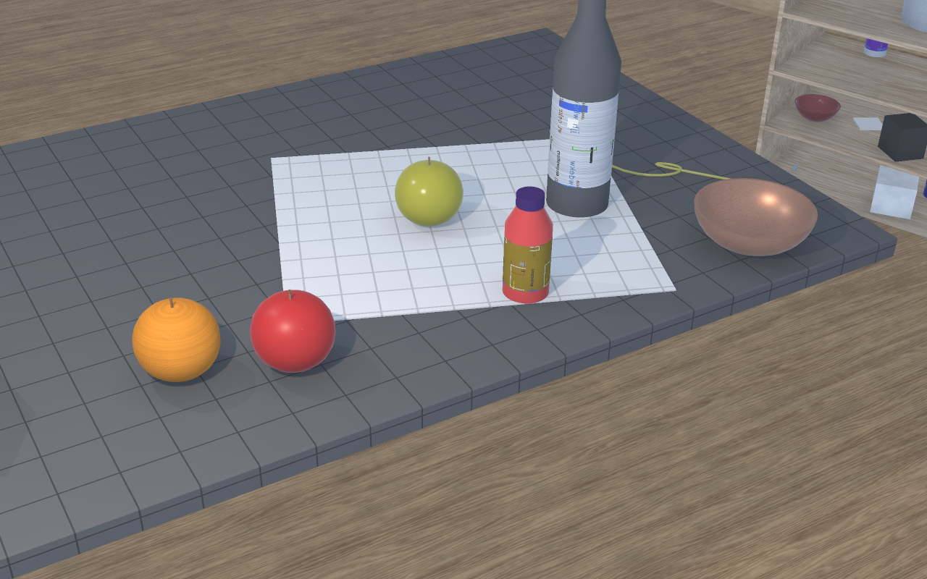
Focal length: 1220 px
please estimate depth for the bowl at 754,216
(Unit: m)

1.46

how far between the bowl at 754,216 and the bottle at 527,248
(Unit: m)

0.34

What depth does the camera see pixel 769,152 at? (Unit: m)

3.05

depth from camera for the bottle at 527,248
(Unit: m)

1.27

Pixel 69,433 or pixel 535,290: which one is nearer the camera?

pixel 69,433

